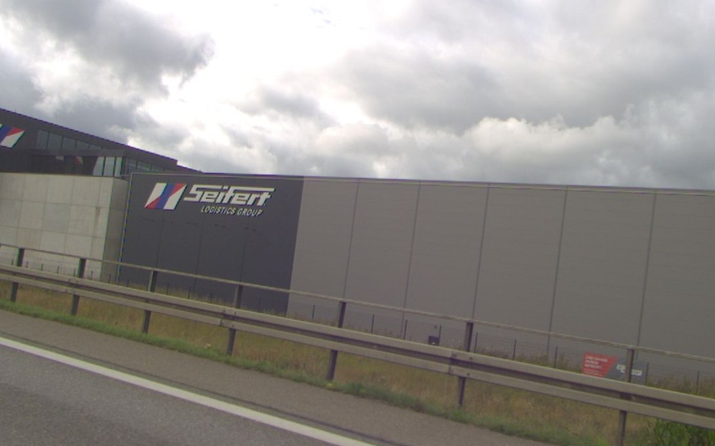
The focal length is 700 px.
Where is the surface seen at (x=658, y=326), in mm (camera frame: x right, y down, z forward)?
(24099, 7921, 54250)

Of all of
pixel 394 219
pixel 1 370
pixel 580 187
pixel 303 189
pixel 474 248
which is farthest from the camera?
pixel 303 189

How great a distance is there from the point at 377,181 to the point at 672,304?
99.6 feet

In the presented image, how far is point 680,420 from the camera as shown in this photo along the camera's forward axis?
7171mm

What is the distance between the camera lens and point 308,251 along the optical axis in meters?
75.3

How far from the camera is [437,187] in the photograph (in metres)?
67.5

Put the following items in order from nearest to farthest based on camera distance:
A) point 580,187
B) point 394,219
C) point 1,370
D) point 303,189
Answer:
point 1,370
point 580,187
point 394,219
point 303,189

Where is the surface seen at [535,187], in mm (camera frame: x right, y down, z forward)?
(15880, -3024, 61850)

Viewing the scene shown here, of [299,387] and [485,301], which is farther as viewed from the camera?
[485,301]

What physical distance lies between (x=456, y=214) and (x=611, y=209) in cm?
1432

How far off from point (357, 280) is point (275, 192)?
1505cm

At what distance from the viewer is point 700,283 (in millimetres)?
53026

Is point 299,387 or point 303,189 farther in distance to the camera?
point 303,189

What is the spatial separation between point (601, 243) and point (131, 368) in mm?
54746

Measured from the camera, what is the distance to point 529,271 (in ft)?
200

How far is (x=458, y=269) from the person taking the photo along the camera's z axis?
65.0m

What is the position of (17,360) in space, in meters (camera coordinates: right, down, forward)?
(-3.77, 1.48, 7.77)

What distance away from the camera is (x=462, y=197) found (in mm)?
65750

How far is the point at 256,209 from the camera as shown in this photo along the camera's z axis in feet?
264

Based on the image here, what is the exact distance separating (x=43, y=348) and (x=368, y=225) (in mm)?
62700

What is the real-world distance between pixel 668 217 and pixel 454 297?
19.9 meters

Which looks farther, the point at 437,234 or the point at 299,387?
the point at 437,234

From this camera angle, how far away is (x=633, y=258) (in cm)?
5613
